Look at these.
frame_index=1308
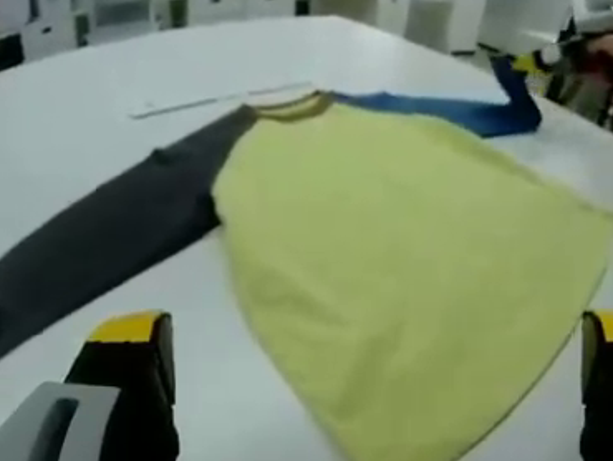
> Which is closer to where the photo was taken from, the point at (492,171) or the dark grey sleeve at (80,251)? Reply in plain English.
Measured from the camera, the closer of the point at (492,171) and the dark grey sleeve at (80,251) is the dark grey sleeve at (80,251).
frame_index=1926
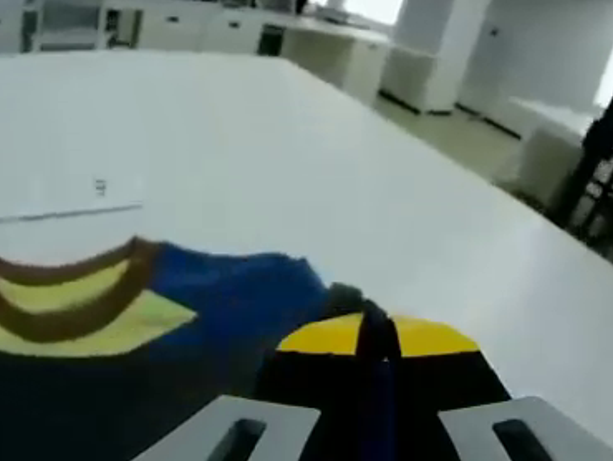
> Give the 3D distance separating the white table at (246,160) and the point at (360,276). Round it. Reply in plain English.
The distance from the white table at (246,160) to the point at (360,276) is 7 inches.
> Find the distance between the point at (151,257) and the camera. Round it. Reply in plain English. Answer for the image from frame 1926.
Relative to the camera, the point at (151,257) sits at a depth of 9 inches.
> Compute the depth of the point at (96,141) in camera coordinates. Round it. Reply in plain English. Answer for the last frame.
The photo places the point at (96,141) at a depth of 13 inches.
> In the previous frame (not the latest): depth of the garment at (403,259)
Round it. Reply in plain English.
The garment at (403,259) lies at roughly 10 inches from the camera.
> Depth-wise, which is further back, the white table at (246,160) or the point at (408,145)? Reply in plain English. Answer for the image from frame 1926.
Between the white table at (246,160) and the point at (408,145), the one lying at greater depth is the point at (408,145).
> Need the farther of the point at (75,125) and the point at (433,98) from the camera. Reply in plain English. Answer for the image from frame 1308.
Between the point at (75,125) and the point at (433,98), the one lying at greater depth is the point at (433,98).
